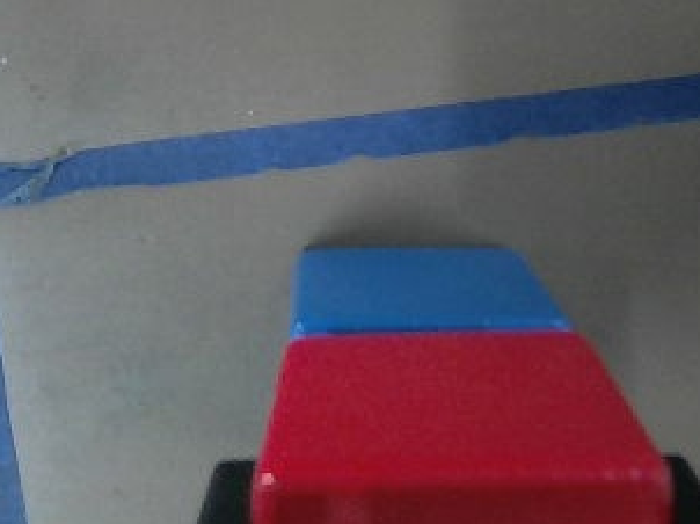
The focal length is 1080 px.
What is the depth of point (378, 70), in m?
0.229
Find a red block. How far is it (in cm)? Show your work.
Position in the image: (464, 492)
Opposite edges: (253, 507), (668, 507)
Span in the image = 668 − 253 = 415 px
Real span ≈ 4.9 cm
Depth = focal length × real span / span in the image = 1080 × 4.9 / 415 = 12.8 cm
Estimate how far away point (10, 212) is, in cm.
23.0
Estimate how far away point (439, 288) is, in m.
0.202
